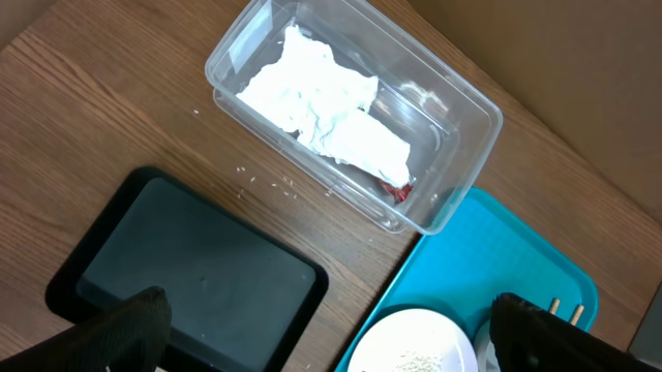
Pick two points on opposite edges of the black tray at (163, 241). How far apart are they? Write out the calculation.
Physical span ≈ 28.8 cm
Opposite edges: (88, 230), (291, 351)
Span in the image = sqrt((291 - 88)^2 + (351 - 230)^2) = 236 px
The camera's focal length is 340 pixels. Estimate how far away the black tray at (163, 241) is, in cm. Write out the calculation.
Depth = focal length * physical span / span in the image = 340 * 28.8 / 236 = 41.5 cm
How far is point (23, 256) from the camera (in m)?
0.38
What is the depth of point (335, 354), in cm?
44.8
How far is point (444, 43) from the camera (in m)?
0.53
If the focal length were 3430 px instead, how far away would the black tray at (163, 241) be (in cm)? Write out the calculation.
Depth = focal length * physical span / span in the image = 3430 * 28.8 / 236 = 418.6 cm
